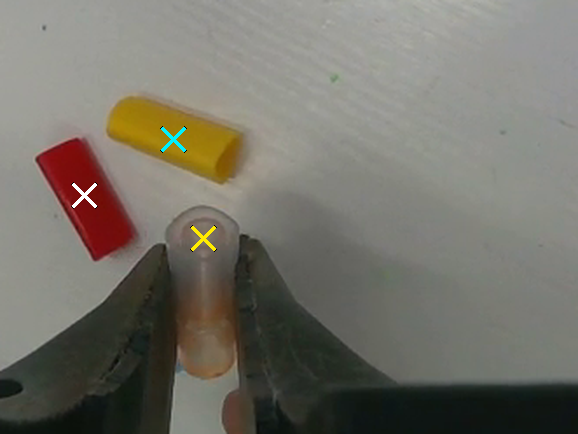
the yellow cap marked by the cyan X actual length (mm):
34
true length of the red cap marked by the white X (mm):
30
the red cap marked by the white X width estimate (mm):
13
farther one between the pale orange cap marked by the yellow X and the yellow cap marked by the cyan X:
yellow cap
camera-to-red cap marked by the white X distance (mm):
175
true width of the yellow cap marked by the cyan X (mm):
13
